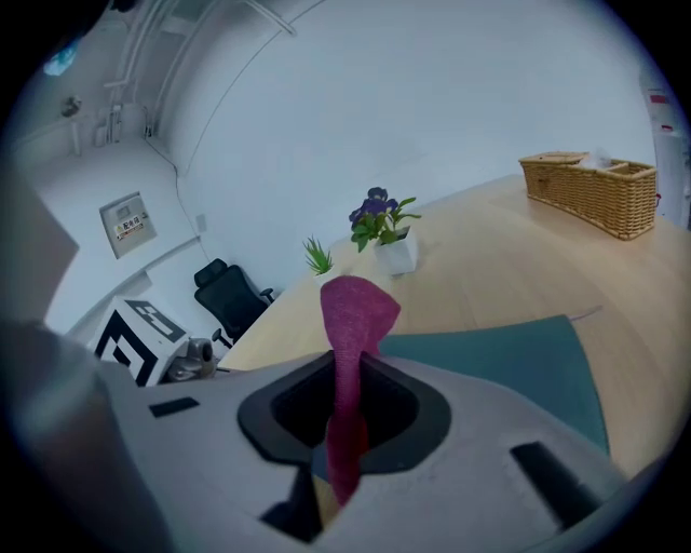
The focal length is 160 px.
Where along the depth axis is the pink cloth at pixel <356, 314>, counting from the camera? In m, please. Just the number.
0.108
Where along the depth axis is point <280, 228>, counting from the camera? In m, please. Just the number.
1.151
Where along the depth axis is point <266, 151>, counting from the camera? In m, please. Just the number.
0.866
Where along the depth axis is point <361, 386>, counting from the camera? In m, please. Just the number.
0.091
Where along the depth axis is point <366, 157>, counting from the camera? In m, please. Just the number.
0.721
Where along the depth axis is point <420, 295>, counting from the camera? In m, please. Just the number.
0.225
